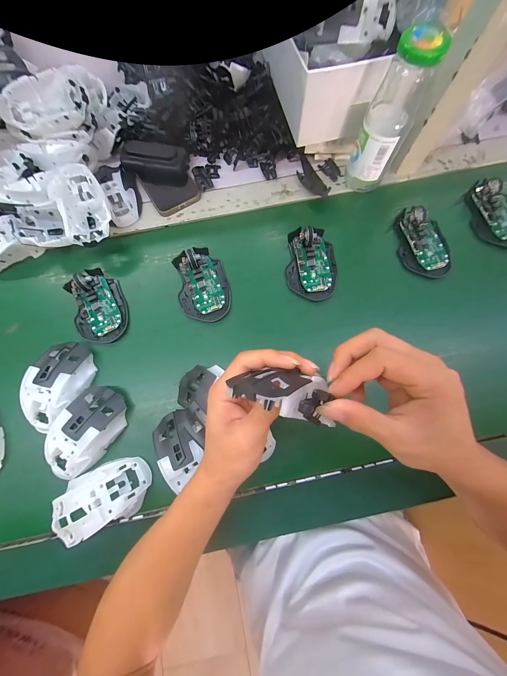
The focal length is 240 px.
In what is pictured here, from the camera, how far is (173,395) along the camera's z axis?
12.82 inches

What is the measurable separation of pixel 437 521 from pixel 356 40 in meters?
0.778

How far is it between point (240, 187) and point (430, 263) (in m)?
0.319

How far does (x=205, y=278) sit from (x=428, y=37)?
1.126 ft

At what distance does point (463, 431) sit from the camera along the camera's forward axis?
0.530 ft

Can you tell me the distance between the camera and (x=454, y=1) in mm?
266

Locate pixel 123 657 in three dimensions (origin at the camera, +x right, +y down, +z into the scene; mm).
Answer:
(-113, 278, 211)

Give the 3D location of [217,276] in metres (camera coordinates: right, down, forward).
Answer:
(-0.053, -0.091, 0.361)

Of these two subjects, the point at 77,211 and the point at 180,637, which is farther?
the point at 180,637

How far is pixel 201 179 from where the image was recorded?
0.401m

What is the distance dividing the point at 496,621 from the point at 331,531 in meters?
0.365

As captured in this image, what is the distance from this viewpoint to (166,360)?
33.5 cm

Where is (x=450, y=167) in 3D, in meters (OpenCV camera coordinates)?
(0.325, -0.282, 0.400)

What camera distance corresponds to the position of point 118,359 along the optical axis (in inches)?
13.26

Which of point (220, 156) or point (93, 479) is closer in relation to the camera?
point (93, 479)

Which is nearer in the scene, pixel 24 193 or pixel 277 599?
pixel 277 599

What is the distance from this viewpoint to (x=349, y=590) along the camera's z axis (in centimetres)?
28.0

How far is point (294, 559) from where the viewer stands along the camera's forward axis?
32.8 centimetres

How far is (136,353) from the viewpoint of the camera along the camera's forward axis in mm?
337

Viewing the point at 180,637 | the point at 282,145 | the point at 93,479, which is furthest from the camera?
the point at 180,637

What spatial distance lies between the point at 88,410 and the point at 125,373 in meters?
0.059

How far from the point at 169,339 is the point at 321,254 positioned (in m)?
0.255

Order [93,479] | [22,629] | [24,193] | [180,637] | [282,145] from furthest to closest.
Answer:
[180,637] → [22,629] → [282,145] → [24,193] → [93,479]
